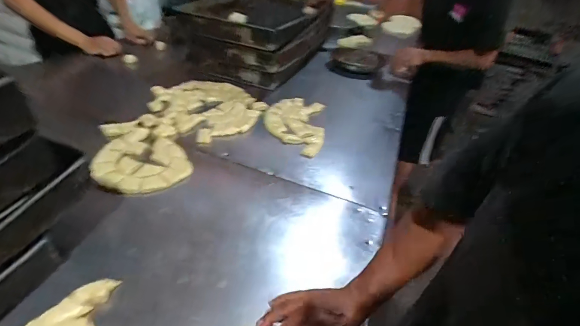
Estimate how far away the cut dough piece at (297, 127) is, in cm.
90.9
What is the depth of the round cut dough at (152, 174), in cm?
70.3
